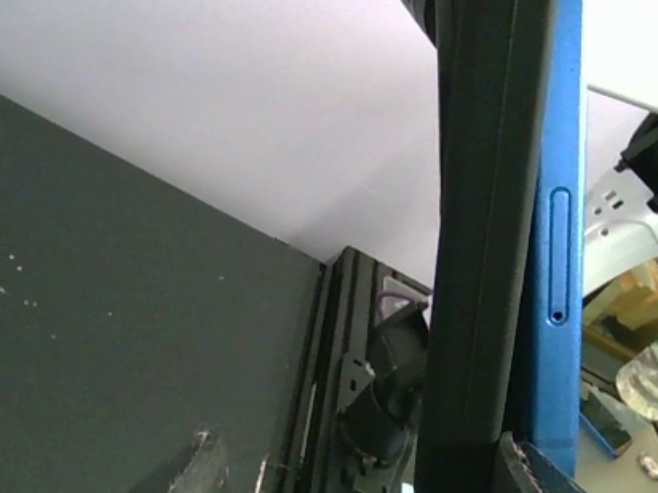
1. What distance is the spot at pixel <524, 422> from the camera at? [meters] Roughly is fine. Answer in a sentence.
The estimated depth of the spot at pixel <524, 422> from the camera is 0.09 m.
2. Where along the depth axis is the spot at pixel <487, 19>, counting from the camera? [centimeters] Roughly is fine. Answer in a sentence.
The camera sees the spot at pixel <487, 19> at a depth of 8 cm.
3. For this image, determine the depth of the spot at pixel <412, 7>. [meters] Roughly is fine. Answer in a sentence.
The spot at pixel <412, 7> appears at a camera distance of 0.30 m.
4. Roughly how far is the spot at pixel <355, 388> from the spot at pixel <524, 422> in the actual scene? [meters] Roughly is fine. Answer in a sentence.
Going straight from the spot at pixel <355, 388> to the spot at pixel <524, 422> covers 0.55 m.
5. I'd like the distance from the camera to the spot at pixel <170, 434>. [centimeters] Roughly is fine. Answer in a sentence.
Along the camera's viewing axis, the spot at pixel <170, 434> is 49 cm out.
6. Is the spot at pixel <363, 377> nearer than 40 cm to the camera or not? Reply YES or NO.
NO
